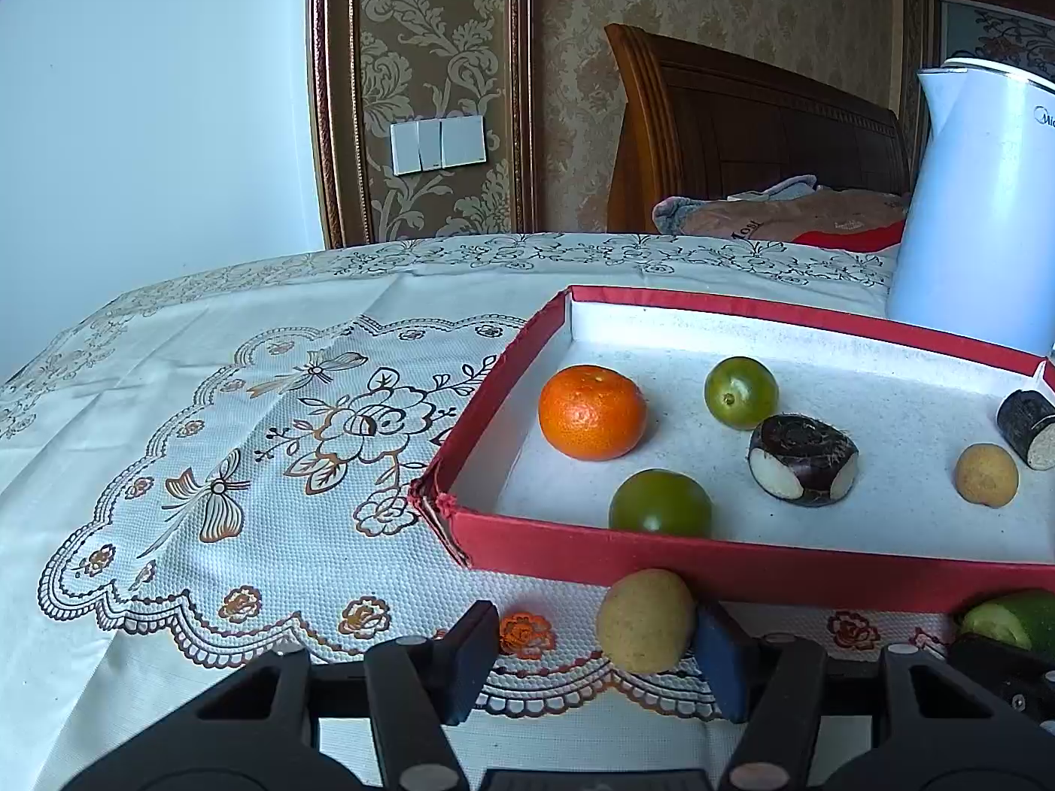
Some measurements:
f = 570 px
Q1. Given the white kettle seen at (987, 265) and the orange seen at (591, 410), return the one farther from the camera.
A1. The more distant is the white kettle.

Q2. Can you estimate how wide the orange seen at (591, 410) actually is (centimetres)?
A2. That'd be about 4.2 centimetres.

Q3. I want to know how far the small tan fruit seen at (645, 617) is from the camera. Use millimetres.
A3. Somewhere near 137 millimetres.

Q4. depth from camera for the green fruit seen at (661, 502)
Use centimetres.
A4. I'd say 17.0 centimetres.

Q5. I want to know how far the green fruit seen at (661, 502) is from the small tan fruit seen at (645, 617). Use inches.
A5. About 1.7 inches, straight-line.

